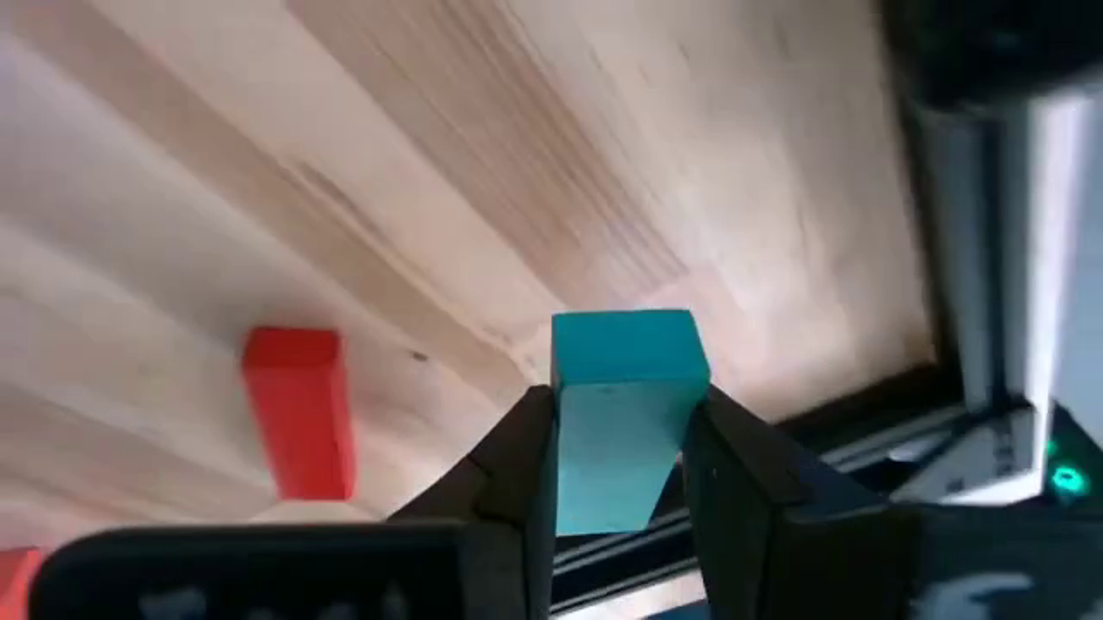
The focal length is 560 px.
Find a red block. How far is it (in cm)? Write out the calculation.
Position in the image: (293, 367)
Endpoints: (258, 419), (347, 407)
Apparent size = sqrt((347 - 258)^2 + (419 - 407)^2) = 90 px
Real size: about 2.6 cm
Depth = focal length * real size / apparent size = 560 * 2.6 / 90 = 16.2 cm
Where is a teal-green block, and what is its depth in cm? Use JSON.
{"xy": [629, 364], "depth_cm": 9.3}
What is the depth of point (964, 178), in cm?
12.4
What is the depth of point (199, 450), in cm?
19.5
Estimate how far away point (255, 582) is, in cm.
3.6
